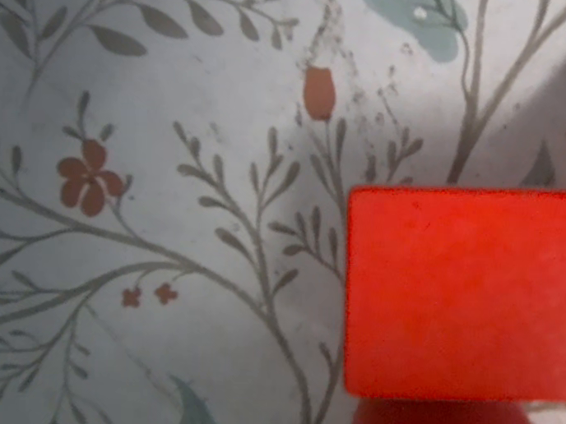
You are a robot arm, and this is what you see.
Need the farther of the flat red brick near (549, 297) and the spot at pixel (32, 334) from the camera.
the spot at pixel (32, 334)
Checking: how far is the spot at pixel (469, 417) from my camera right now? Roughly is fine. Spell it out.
eight centimetres
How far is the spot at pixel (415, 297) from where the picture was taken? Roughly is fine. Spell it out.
eight centimetres
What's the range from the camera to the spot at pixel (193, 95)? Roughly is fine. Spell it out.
twelve centimetres
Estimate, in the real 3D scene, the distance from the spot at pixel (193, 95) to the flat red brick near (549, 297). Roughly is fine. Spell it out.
eight centimetres
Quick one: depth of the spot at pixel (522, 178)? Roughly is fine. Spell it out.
ten centimetres
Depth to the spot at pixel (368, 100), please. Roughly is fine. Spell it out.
eleven centimetres
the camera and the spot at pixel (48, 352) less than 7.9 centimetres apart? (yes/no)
no
